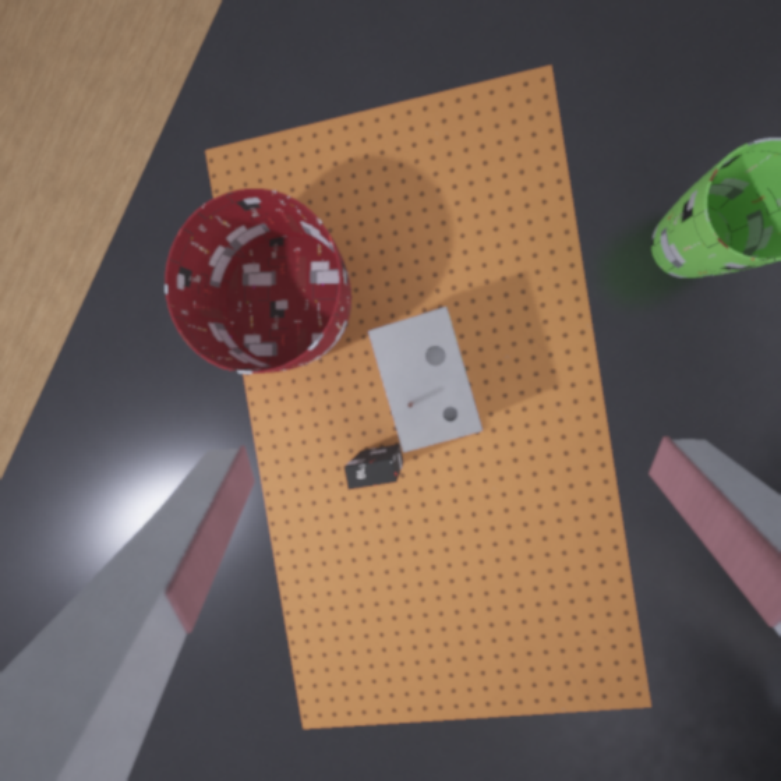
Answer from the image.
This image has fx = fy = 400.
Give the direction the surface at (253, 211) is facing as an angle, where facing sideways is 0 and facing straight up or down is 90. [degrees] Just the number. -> 4
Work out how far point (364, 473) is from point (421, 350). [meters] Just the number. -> 0.114
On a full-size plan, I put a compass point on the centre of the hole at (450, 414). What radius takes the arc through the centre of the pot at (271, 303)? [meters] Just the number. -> 0.199
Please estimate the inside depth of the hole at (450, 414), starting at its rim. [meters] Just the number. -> 0.022
